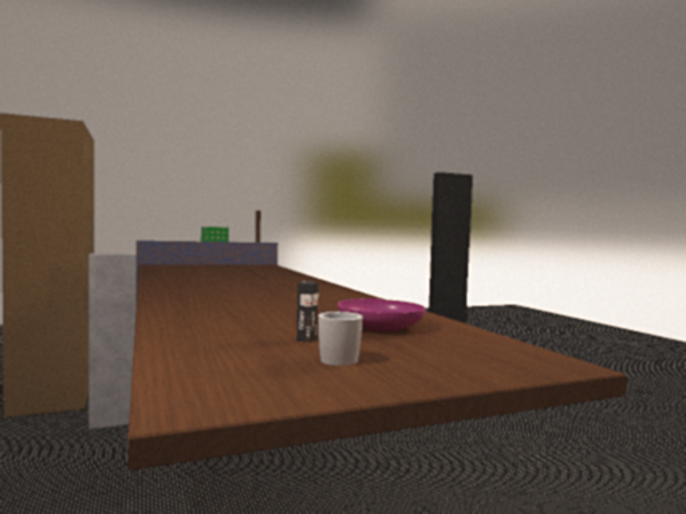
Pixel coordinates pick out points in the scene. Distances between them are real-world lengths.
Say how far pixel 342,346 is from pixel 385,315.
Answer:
approximately 18.9 cm
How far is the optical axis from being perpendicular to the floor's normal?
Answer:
approximately 3°
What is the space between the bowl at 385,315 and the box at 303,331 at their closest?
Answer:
approximately 7.6 cm
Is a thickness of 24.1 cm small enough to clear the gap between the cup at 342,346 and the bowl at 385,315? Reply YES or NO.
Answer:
NO
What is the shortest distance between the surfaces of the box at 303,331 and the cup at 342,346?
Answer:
approximately 7.7 cm
